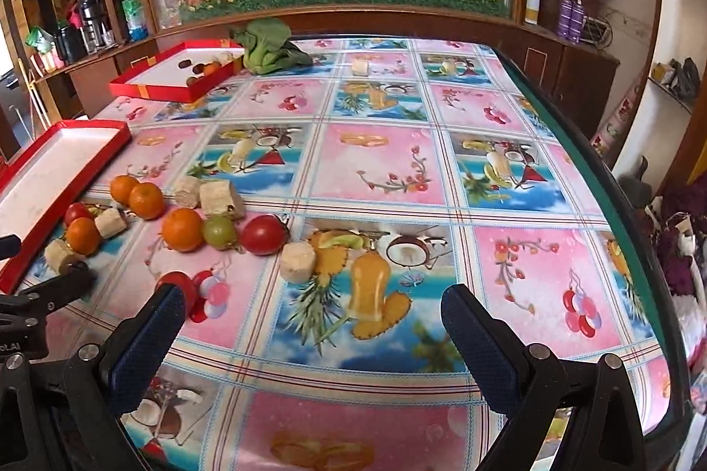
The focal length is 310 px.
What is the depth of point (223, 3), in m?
1.228
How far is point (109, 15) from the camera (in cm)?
121.0
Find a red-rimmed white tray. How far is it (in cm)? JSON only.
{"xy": [66, 148], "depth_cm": 39.0}
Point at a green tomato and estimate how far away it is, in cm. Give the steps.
Pixel: (218, 228)
Edge pixels: (213, 215), (225, 249)
Apparent span = √((225 - 213)² + (249 - 215)²) = 36 px
True span ≈ 2.8 cm
Distance from the camera = focal length × true span / apparent span = 310 × 2.8 / 36 = 24.1 cm
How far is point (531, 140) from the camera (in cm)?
32.2
